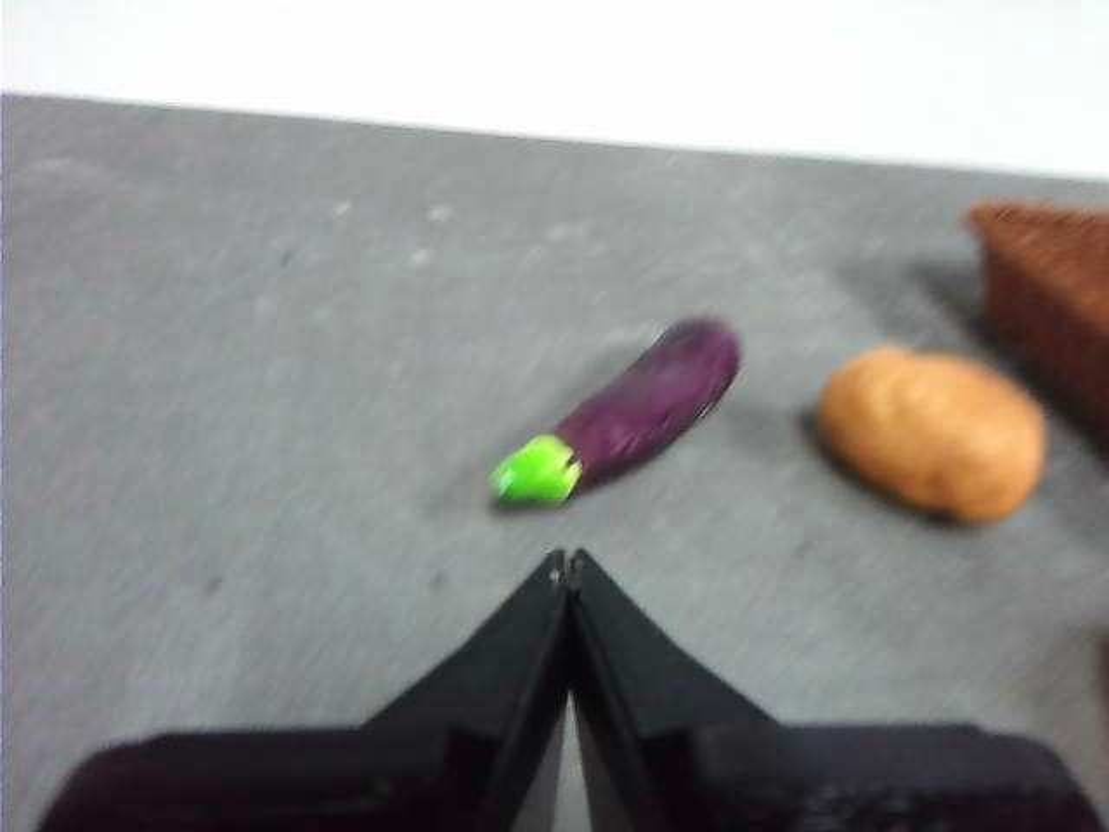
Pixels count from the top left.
**Please provide the camera-relative position of the eggplant as an (x, y, z) triple in mm, using the convention x right, y down, z forward.**
(24, 3, 321)

**Output the position of the round brown potato relative to the camera: x, y, z in mm, axes x right, y down, z forward.**
(145, 3, 317)

